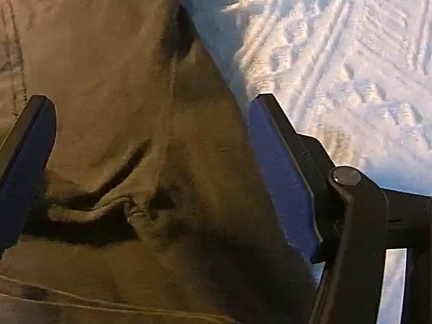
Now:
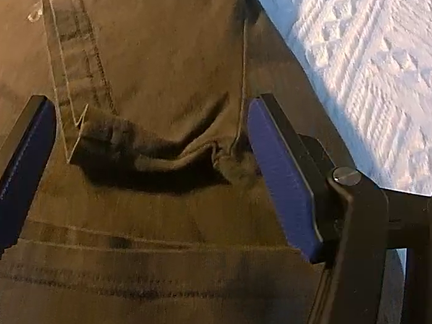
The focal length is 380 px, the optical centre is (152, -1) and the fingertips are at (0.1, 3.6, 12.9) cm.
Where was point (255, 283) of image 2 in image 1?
out of view
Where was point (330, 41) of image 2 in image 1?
[279, 71]
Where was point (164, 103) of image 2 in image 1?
[84, 146]
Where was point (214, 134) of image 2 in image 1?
[130, 186]
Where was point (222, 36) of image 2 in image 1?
[149, 70]
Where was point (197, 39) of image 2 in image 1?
[122, 72]
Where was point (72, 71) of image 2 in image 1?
out of view
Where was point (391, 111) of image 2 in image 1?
[347, 156]
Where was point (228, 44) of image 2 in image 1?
[154, 79]
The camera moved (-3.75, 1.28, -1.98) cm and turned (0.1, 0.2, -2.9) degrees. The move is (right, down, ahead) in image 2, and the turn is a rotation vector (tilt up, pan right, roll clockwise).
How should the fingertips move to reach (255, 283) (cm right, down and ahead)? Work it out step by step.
In image 1: out of view, so can't triangulate
Depth ≈ 10.3 cm
Right of the camera ≈ 3.7 cm
Down from the camera ≈ 10.0 cm
From the fingertips = (right, down, depth) - fingertips = (3.7, 10.0, 10.3) - (0.1, 3.6, 12.9) = (3.6, 6.4, -2.6) cm
Would closing now pinch that exact spot? no
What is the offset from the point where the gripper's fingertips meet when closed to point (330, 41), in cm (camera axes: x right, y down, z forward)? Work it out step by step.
In image 1: (279, 71)
Lens distortion: too large to triangulate
Depth ≈ 17.5 cm
Right of the camera ≈ 9.0 cm
Down from the camera ≈ 2.1 cm
From the fingertips = (right, down, depth) - fingertips = (9.0, 2.1, 17.5) - (0.1, 3.6, 12.9) = (8.9, -1.5, 4.6) cm
Would closing now pinch that exact spot? no
